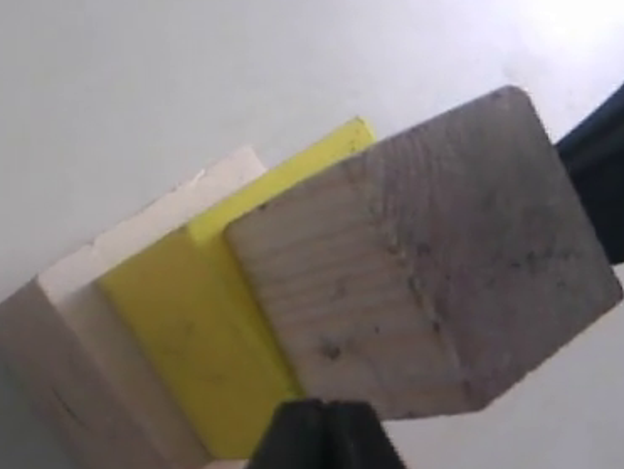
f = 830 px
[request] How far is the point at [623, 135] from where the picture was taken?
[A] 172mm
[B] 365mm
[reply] A
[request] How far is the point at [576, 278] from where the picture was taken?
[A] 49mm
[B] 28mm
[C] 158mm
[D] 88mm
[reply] C
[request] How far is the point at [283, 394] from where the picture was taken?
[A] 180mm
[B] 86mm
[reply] A
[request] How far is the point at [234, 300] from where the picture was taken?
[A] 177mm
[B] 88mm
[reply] A
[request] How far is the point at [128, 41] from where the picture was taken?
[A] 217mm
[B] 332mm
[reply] B
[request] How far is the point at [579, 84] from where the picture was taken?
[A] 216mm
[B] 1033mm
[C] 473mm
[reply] C
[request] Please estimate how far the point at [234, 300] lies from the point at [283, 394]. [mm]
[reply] 23mm.
